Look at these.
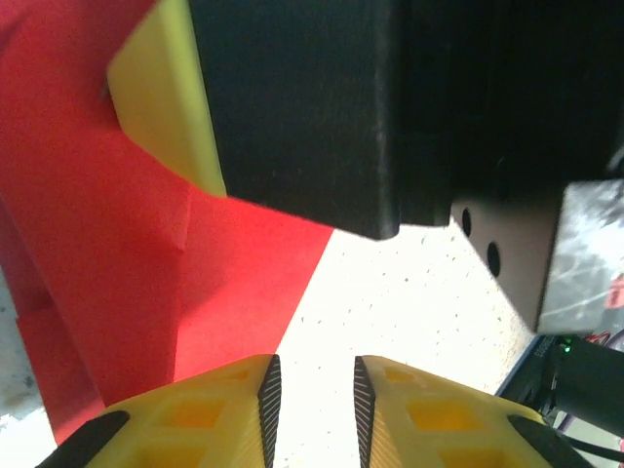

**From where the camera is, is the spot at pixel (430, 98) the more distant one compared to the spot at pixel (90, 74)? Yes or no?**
No.

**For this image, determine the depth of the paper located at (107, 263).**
It's roughly 9.7 cm from the lens.

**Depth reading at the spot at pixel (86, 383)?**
Approximately 9.8 cm.

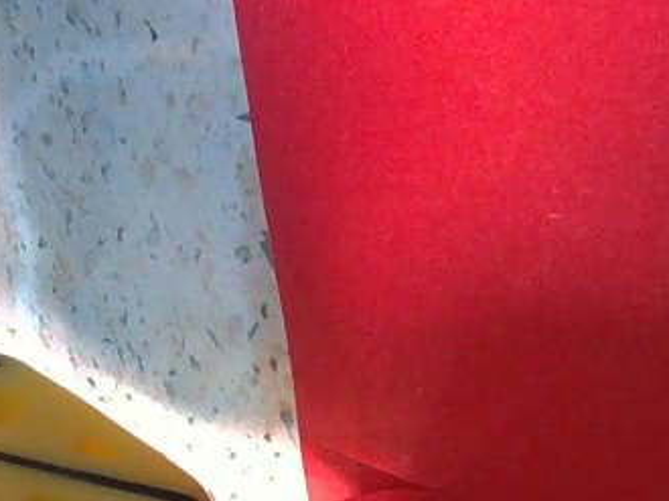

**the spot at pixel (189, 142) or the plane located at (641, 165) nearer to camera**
The plane located at (641, 165) is in front.

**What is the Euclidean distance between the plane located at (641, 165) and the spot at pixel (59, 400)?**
They're about 6.7 cm apart.

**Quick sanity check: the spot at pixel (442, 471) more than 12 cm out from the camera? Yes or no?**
No.

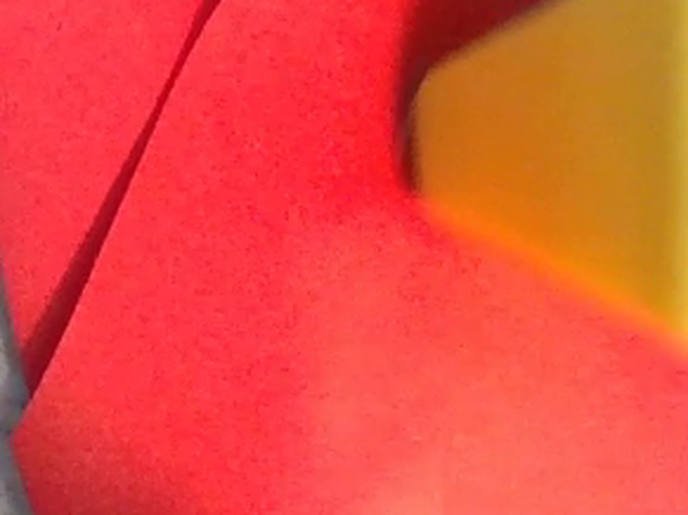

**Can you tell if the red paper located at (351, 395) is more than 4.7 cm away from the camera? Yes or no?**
Yes.

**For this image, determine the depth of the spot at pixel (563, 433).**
Somewhere near 11.5 cm.

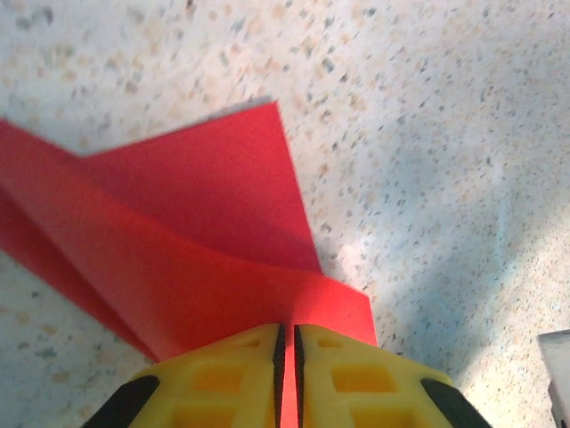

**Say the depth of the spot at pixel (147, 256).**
Roughly 8.2 cm.

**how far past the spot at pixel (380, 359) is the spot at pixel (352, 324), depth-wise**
The spot at pixel (352, 324) is 5.6 cm farther back.

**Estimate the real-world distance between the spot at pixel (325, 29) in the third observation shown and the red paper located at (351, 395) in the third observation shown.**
Best guess: 3.8 cm.

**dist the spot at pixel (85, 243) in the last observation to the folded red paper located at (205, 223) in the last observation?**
It comes to 2.8 cm.

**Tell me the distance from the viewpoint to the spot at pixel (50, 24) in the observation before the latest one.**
I'd say 8.3 cm.

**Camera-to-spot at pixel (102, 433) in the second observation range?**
Looks like 8.5 cm.

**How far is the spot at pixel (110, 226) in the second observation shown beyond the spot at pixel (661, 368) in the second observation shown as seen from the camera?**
6.5 cm more distance.

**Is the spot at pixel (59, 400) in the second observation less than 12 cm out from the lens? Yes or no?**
Yes.

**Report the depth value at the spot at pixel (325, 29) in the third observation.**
9.9 cm.

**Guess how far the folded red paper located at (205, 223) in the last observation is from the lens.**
9.0 cm, roughly.

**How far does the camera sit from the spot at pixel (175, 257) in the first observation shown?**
Maybe 10.9 cm.

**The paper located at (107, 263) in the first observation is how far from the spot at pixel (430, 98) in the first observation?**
approx 8.6 cm

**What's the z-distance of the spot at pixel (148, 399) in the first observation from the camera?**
The spot at pixel (148, 399) in the first observation sits about 6.7 cm away.

